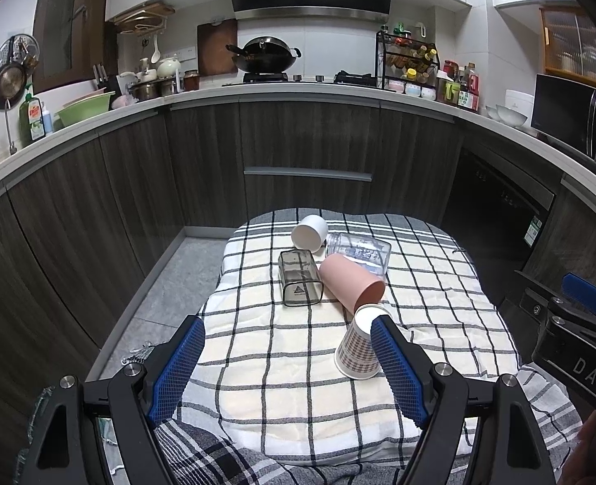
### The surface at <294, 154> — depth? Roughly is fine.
109cm

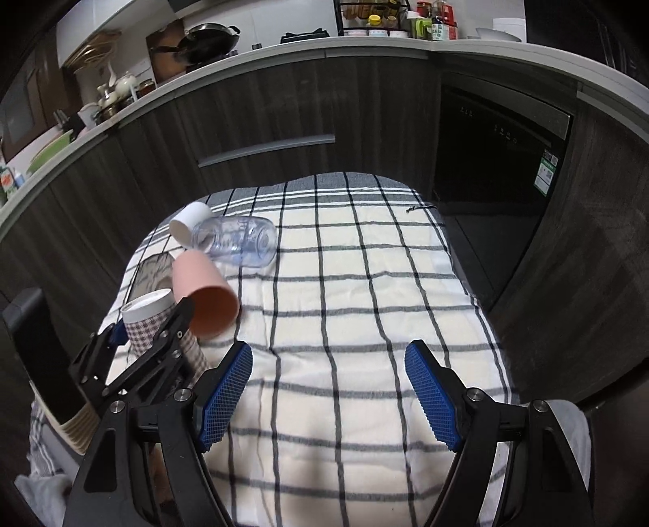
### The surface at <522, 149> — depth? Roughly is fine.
36cm

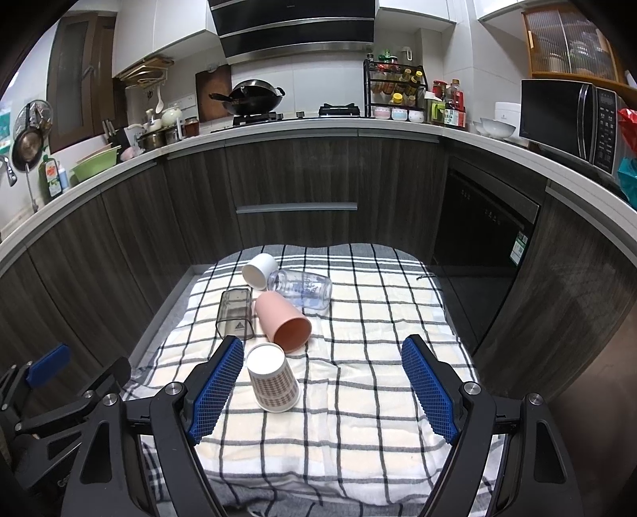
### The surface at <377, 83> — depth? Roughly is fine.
112cm

